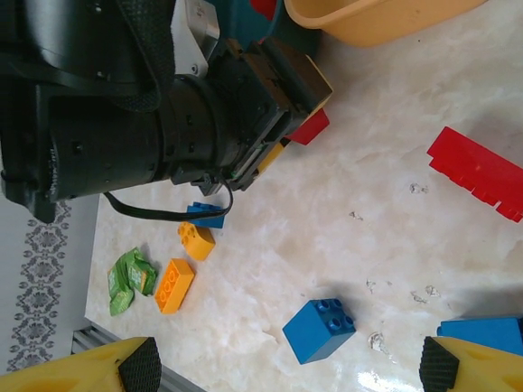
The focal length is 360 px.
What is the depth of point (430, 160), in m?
0.245
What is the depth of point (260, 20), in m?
0.395
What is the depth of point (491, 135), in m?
0.220
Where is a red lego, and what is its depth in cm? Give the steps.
Location: (497, 181)
Edge pixels: (477, 197), (500, 157)
Apparent size = sqrt((500 - 477)^2 + (197 - 157)^2) = 46 px
True size ≈ 2.4 cm
Depth = focal length * true size / apparent size = 360 * 2.4 / 46 = 18.8 cm
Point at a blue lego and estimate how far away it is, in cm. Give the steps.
Location: (320, 327)
Edge pixels: (292, 347), (343, 311)
Apparent size = sqrt((343 - 292)^2 + (347 - 311)^2) = 62 px
True size ≈ 4.8 cm
Depth = focal length * true size / apparent size = 360 * 4.8 / 62 = 27.9 cm
